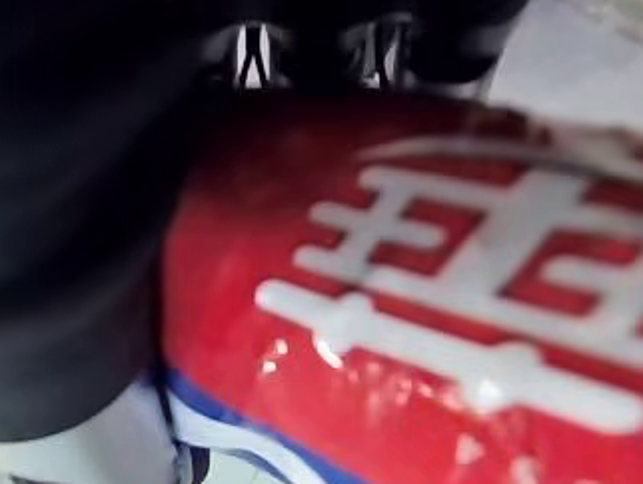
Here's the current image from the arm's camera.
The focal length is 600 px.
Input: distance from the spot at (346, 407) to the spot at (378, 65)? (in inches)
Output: 2.2 inches
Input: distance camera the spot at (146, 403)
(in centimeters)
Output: 7.7 centimeters
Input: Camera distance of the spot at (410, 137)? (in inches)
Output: 3.2 inches
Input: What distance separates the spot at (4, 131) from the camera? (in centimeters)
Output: 4.7 centimeters
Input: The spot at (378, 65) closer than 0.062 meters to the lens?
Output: no
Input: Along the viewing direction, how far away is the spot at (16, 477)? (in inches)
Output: 2.9 inches
